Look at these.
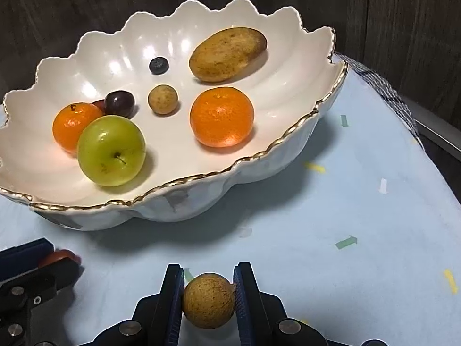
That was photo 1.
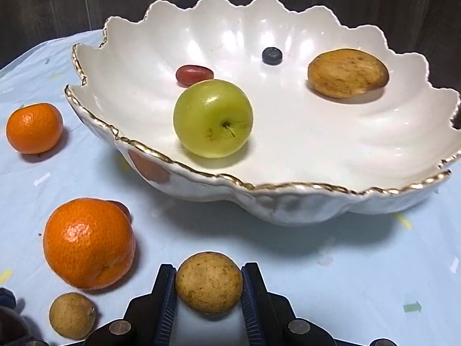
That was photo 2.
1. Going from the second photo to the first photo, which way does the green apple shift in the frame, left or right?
left
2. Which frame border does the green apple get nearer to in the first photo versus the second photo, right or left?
left
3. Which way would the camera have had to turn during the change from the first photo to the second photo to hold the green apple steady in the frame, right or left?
right
